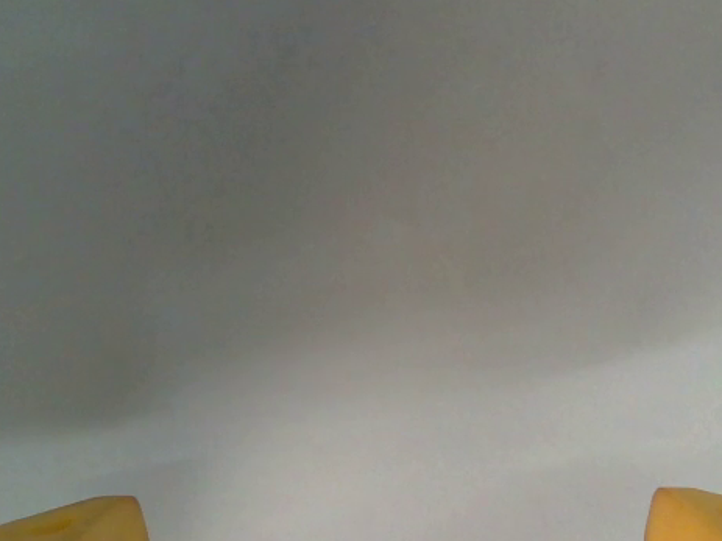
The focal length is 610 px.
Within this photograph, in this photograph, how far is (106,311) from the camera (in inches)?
4.04

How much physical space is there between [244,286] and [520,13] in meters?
0.060

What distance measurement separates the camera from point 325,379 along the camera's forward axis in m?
0.110

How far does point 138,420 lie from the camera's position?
0.110 m

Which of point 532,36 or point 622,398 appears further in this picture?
point 622,398

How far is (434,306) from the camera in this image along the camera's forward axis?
0.349 ft

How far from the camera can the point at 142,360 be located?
0.106m

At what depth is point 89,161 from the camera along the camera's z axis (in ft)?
0.309

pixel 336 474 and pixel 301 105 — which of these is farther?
pixel 336 474

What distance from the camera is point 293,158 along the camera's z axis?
9.6 cm

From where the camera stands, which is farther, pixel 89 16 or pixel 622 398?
pixel 622 398

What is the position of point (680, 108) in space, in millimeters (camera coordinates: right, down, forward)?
(51, -26, 97)

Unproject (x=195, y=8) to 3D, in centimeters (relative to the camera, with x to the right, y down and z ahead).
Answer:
(-2.3, -3.7, 8.8)

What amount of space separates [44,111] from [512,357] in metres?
0.086

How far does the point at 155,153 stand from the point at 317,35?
1.18 inches

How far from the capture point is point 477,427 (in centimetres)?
11.6

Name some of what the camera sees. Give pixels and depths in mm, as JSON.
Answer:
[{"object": "sheet", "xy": [376, 233], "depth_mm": 101}]

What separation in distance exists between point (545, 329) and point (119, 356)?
7.5 centimetres
